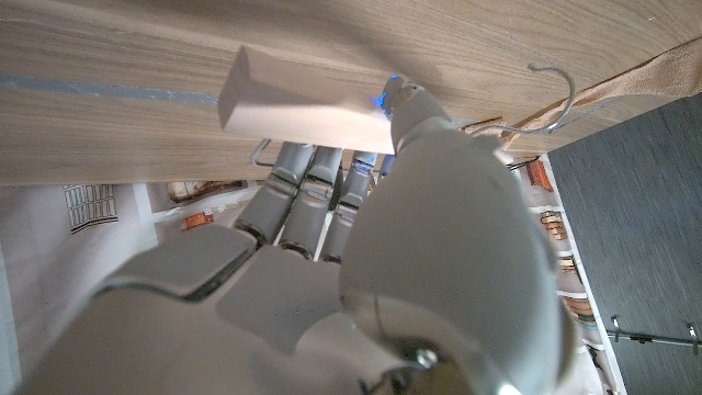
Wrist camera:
Work out whether the point at [347, 17] or the point at [636, 362] is the more distant one. Checking the point at [347, 17] against the point at [636, 362], the farther from the camera turns out to be the point at [636, 362].
Estimate depth: the point at [453, 111]. The point at [453, 111] has a depth from the camera of 40.7cm.
is the camera less than 35cm away from the point at [115, 40]
Write 1 for yes and 0 for no. 1
Is the point at [620, 38] nearer than 70cm to the camera or not? Write 1 for yes and 0 for no. 1
Of the two, the point at [405, 21] and the point at [632, 254], which one is farther back? Measured from the camera, the farther of the point at [405, 21] and the point at [632, 254] is the point at [632, 254].
Give an estimate of the distance between the point at [620, 38] and the point at [405, 21]. A string stretched from the point at [620, 38] to the point at [405, 21] would measure 30.7cm.
How far do you reckon the point at [636, 362] is from the point at [453, 111]? The distance separating the point at [636, 362] and the point at [453, 111] is roughly 209.2cm.
